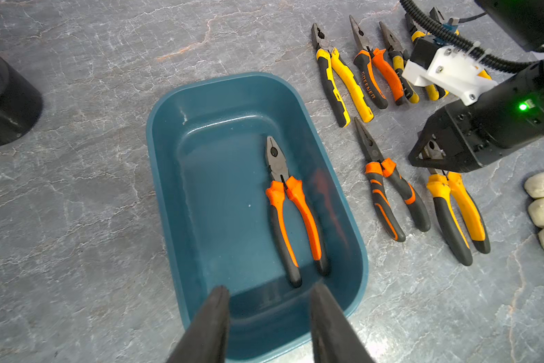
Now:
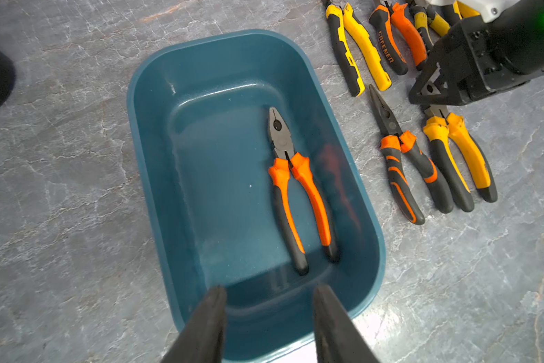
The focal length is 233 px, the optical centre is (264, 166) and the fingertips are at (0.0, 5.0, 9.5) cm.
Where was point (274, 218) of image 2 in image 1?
[271, 235]
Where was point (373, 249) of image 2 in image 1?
[358, 263]
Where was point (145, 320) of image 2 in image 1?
[151, 329]
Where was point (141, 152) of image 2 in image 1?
[157, 174]
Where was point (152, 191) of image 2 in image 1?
[165, 209]
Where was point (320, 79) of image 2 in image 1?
[311, 112]
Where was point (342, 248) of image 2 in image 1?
[331, 262]
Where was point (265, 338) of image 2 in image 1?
[263, 341]
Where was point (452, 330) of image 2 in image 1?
[434, 341]
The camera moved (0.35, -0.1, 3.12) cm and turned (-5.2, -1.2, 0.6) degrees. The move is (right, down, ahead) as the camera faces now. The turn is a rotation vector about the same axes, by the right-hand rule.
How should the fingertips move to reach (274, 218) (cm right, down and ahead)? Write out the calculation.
In image 1: (271, 235)
Lens distortion: small
With the camera's turn undone = (271, 235) rotated by (5.2, 1.2, -0.6) degrees = (276, 212)
Shift in y = 212 − 218 = -6 px, too small to triangulate
Depth ≈ 24.1 cm
Right of the camera ≈ 1.0 cm
Down from the camera ≈ 5.1 cm
From the fingertips = (right, down, depth) − fingertips = (1.0, 5.1, 24.1) − (0.0, 5.0, 9.5) = (1.0, 0.1, 14.6) cm
Between the fingers? no
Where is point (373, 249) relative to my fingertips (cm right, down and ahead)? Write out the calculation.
In image 1: (358, 263)
Lens distortion: small
With the camera's turn undone = (358, 263) rotated by (5.2, 1.2, -0.6) degrees = (361, 239)
Shift in x = 361 − 373 = -12 px
Pixels from centre = 361 − 264 = 97 px
Depth = (focal length × move right − pixels from centre × move ahead) / shift = (233 × 0.35 − 97 × 3.12) / (-12) = (81.55 − 302.64) / (-12) = -221.09 / (-12) = 18.4 cm
Right of the camera ≈ 8.7 cm
Down from the camera ≈ 6.1 cm
From the fingertips = (right, down, depth) − fingertips = (8.7, 6.1, 18.4) − (0.0, 5.0, 9.5) = (8.7, 1.1, 8.9) cm
Between the fingers? no
